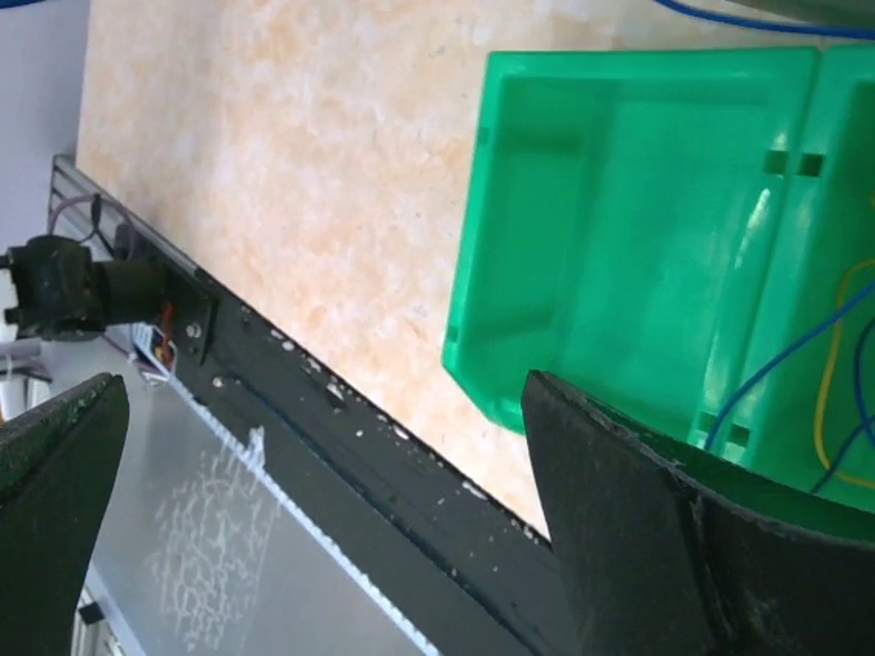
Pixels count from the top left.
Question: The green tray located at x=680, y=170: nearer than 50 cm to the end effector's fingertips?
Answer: yes

